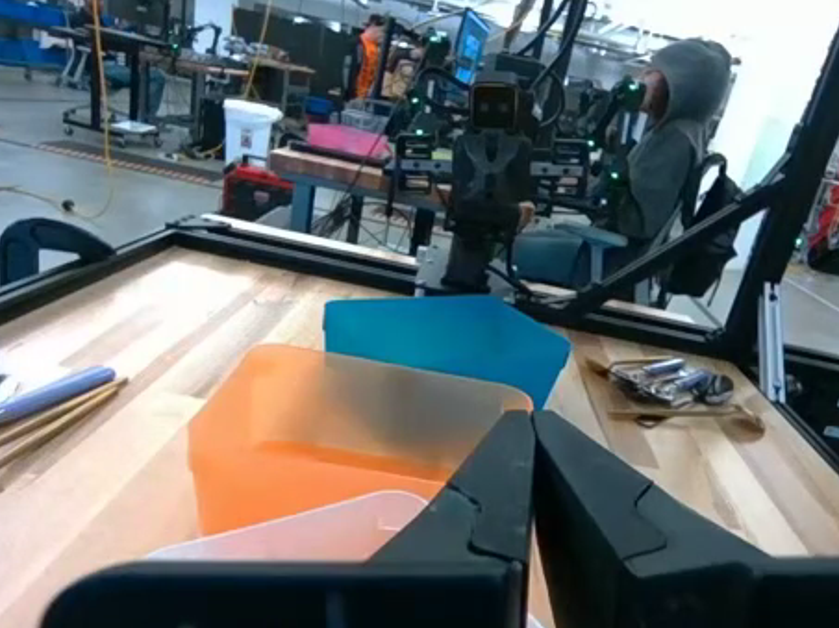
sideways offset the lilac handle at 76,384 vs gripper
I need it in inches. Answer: left: 11.2 inches
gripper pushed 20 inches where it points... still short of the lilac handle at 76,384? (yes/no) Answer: no
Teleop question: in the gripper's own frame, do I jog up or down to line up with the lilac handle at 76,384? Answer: down
